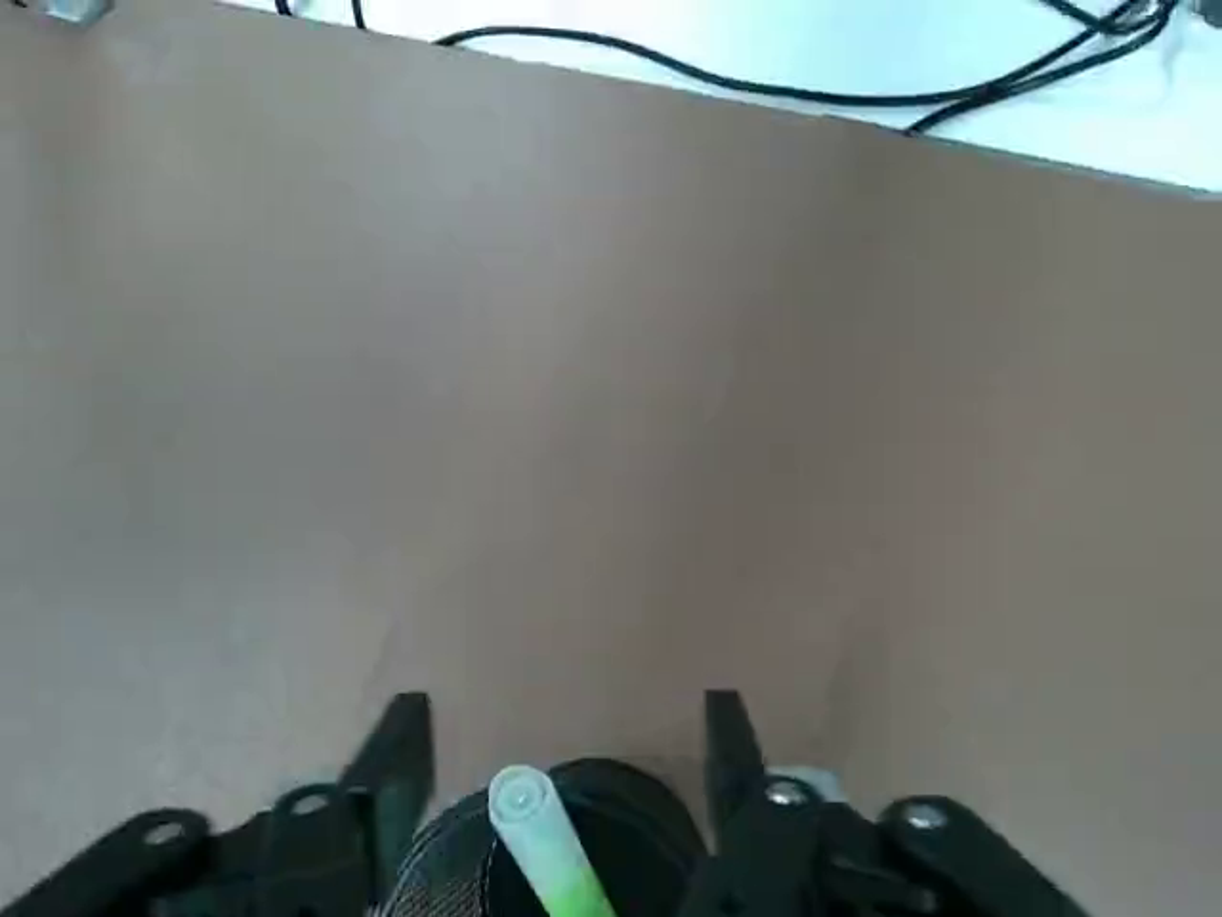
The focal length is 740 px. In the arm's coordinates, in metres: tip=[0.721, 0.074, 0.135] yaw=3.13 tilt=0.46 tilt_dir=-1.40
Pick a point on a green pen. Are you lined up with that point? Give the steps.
Green pen: pixel (541, 849)
Where the gripper would land: (624, 720)
Offset right in the picture ~ -0.011 m
Offset up in the picture ~ -0.028 m
Picture right, in the arm's axes = (cos(yaw), sin(yaw)) = (cos(3.13), sin(3.13)) = (-1.000, 0.012)
Picture up, in the arm's axes = (-sin(yaw), cos(yaw)) = (-0.012, -1.000)
Move = offset right * picture right + offset up * picture up = -0.011 * (-1.000, 0.012) + (-0.028) * (-0.012, -1.000) = (0.011, 0.028) m
Target = tip + move = (0.721, 0.074) + (0.011, 0.028) = (0.732, 0.102) m
Length of the move = sqrt(0.011**2 + 0.028**2) = 0.030 m
Lined up (within 0.02 m)? 0.030 >= 0.02, so no
